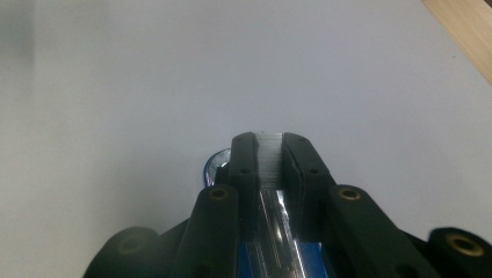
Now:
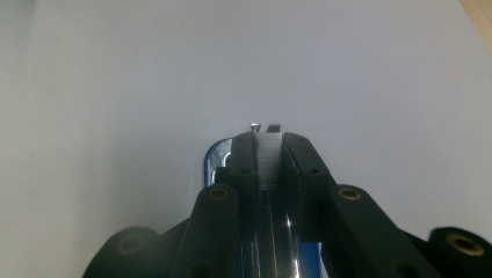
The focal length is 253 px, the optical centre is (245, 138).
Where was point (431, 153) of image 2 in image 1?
[409, 135]
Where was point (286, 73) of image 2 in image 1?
[267, 83]
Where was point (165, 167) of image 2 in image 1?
[170, 185]
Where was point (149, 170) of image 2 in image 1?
[156, 190]
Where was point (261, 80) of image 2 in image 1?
[246, 93]
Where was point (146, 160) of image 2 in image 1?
[153, 181]
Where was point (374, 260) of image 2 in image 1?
on the gripper
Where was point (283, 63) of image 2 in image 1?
[263, 74]
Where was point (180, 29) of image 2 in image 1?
[166, 59]
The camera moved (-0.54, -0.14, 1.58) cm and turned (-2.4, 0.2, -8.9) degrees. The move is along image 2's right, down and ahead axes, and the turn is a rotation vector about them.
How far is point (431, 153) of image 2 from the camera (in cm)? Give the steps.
Match in image 1: (409, 135)
Lens distortion: small
Without the rotation = (409, 135) rotated by (2.4, -0.2, 8.9) degrees = (407, 150)
Shift in x = 407 - 431 = -24 px
Pixels from centre = 407 - 245 = 162 px
Depth = (focal length * move right - pixels from centre * move ahead) / shift = (253 * (-0.54) - 162 * 1.58) / (-24) = (-136.62 - 255.96) / (-24) = -392.58 / (-24) = 16.4 cm
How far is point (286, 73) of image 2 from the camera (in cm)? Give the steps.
Match in image 1: (267, 83)
Lens distortion: small
Without the rotation = (267, 83) rotated by (2.4, -0.2, 8.9) degrees = (275, 76)
Shift in x = 275 - 286 = -11 px
Pixels from centre = 275 - 245 = 30 px
Depth = (focal length * move right - pixels from centre * move ahead) / shift = (253 * (-0.54) - 30 * 1.58) / (-11) = (-136.62 - 47.4) / (-11) = -184.02 / (-11) = 16.7 cm
